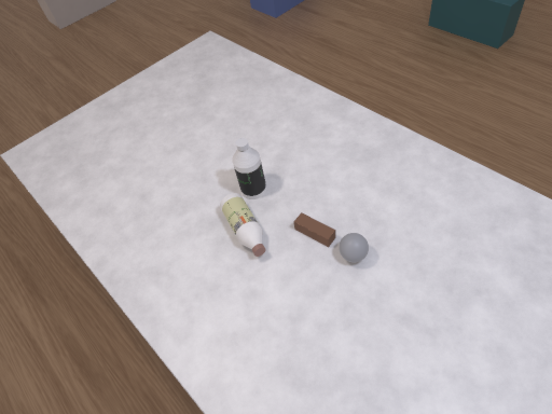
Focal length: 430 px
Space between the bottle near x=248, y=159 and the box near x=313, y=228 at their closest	0.136 meters
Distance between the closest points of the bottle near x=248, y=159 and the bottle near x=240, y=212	0.020 meters
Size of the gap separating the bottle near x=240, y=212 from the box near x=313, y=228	0.078 meters
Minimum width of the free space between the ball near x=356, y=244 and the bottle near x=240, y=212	0.169 meters
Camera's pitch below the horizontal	51°
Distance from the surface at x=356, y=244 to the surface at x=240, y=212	0.286 meters
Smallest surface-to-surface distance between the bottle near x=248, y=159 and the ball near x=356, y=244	0.263 meters
